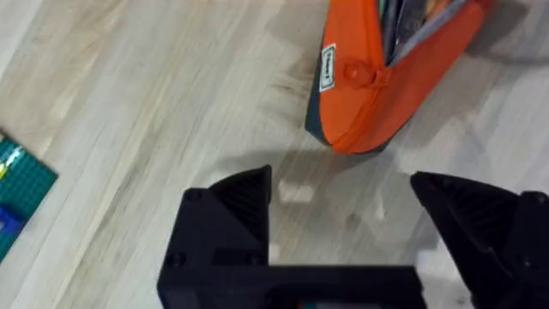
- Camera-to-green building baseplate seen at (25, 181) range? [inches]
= 13.1
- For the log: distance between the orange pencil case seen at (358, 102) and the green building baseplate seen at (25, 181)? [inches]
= 13.7
